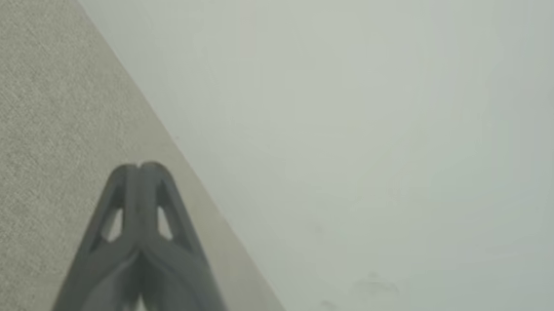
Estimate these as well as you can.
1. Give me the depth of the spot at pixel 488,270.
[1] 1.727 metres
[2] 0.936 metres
[2]
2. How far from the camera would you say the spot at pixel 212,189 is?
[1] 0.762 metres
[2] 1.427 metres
[1]
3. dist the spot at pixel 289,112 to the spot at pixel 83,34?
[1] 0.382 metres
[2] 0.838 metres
[1]
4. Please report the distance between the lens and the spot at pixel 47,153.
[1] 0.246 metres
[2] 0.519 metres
[1]
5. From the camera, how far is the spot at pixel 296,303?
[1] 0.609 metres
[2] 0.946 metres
[2]
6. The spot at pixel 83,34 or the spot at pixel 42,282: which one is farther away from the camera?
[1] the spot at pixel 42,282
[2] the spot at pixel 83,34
[2]
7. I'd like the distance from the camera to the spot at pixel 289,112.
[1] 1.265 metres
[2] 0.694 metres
[2]
